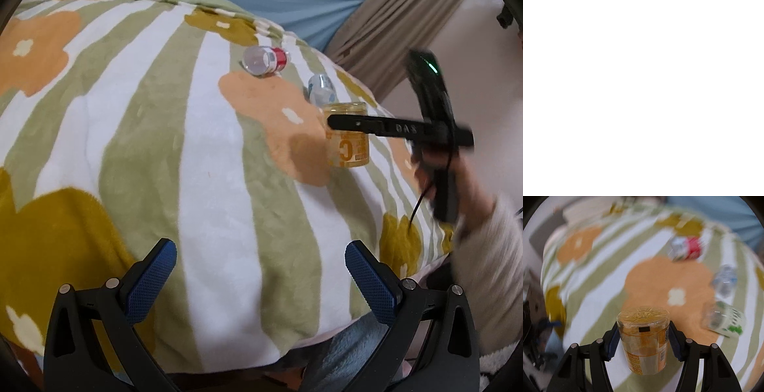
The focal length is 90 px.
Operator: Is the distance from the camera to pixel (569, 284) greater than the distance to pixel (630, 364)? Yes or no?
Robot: yes
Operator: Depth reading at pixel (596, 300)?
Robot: The depth of pixel (596, 300) is 0.204 metres.
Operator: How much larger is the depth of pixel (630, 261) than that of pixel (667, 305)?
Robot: The depth offset of pixel (630, 261) relative to pixel (667, 305) is 0.060 metres.
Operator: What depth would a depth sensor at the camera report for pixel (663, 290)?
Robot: Along the camera's viewing axis, pixel (663, 290) is 0.197 metres out.
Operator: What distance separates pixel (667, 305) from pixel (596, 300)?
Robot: Between pixel (667, 305) and pixel (596, 300), the distance is 0.163 metres.
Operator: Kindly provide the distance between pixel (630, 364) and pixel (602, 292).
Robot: Between pixel (630, 364) and pixel (602, 292), the distance is 0.171 metres.
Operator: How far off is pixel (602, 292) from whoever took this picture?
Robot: The camera is separated from pixel (602, 292) by 0.211 metres.
